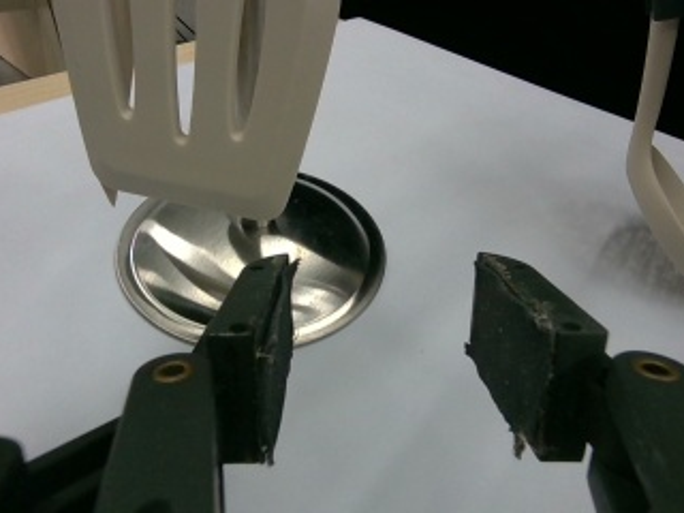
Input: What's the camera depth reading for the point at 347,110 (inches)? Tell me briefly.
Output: The depth is 15.6 inches.
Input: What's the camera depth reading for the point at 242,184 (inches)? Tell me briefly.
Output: The depth is 5.6 inches.
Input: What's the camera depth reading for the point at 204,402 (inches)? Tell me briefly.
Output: The depth is 2.4 inches.
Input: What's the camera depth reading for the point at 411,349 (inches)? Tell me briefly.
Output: The depth is 8.8 inches.
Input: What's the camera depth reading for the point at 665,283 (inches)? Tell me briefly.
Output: The depth is 11.2 inches.
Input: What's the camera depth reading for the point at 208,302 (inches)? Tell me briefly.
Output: The depth is 8.8 inches.
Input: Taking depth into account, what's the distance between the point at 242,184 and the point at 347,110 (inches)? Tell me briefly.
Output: It's about 10.9 inches.
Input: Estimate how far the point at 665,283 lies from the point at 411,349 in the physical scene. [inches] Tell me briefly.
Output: About 7.1 inches apart.
